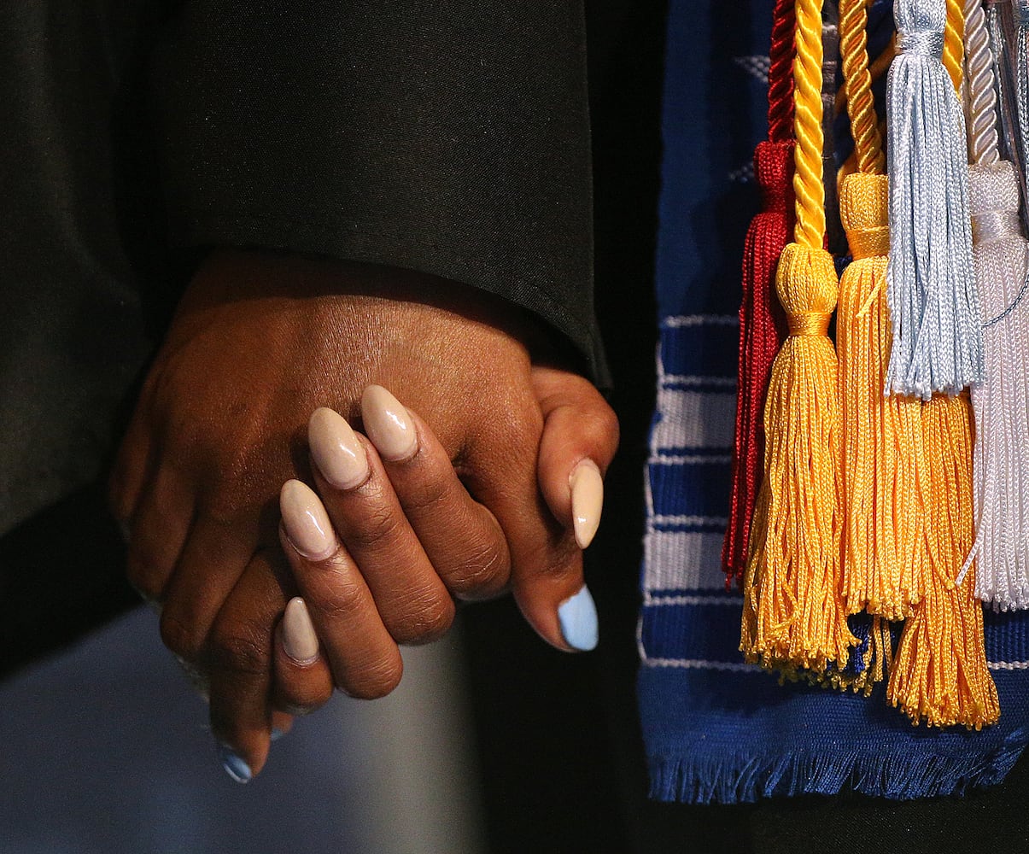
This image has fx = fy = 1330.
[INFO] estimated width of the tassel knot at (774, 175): 0.8 cm
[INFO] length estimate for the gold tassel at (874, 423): 9.8 cm
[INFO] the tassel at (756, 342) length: 10.4 cm
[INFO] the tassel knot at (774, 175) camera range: 30.8 cm
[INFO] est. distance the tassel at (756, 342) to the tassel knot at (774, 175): 3.9 cm
